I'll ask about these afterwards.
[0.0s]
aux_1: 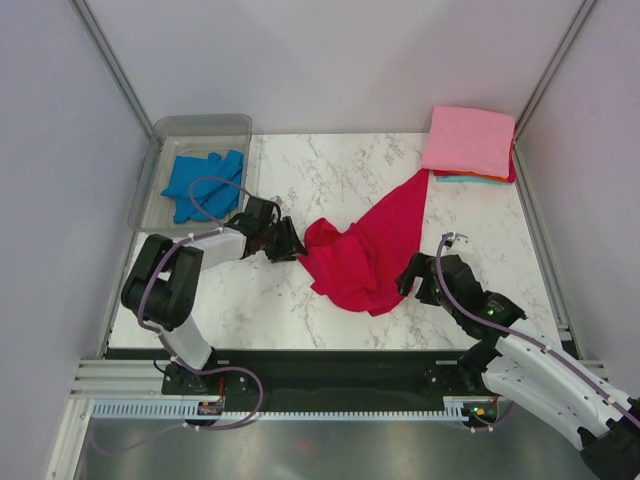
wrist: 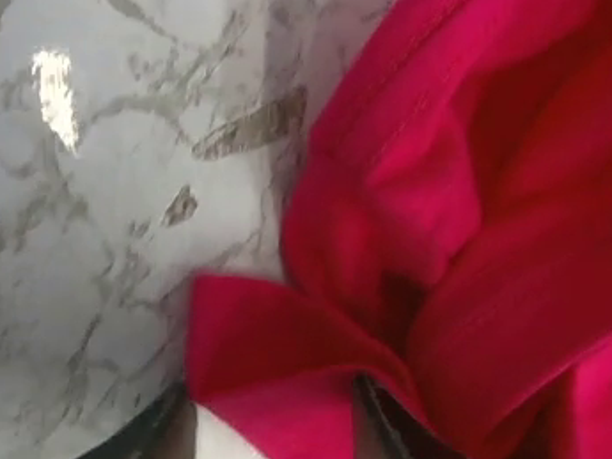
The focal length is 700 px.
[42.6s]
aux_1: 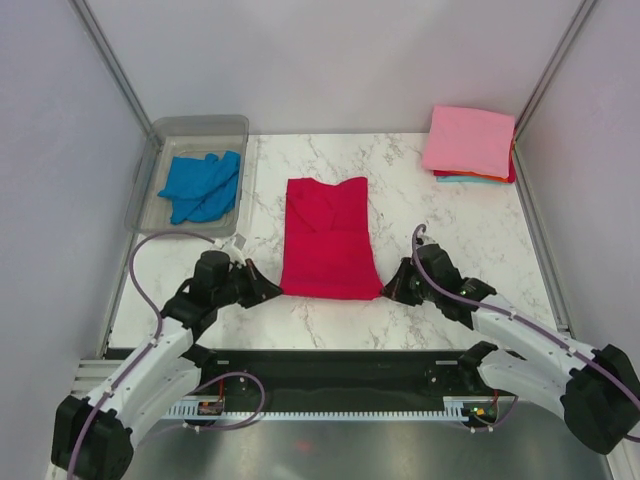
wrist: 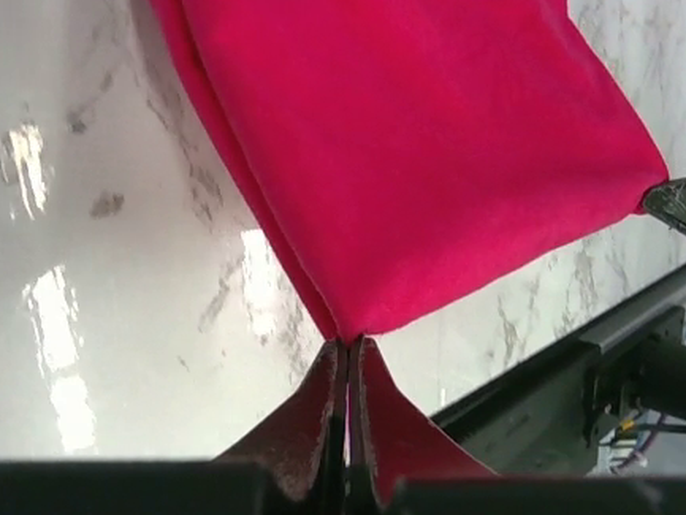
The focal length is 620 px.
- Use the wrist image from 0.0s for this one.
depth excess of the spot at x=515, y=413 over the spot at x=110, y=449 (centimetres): 3
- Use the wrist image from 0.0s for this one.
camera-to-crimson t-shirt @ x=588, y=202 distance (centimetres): 13
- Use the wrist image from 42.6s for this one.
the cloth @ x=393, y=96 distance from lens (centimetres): 22
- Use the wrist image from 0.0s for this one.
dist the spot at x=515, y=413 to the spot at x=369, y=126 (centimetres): 6
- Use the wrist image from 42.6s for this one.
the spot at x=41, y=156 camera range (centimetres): 18
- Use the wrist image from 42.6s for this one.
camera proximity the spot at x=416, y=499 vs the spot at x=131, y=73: spot at x=416, y=499
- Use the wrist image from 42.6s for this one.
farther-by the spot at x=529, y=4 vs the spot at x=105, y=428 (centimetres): 7
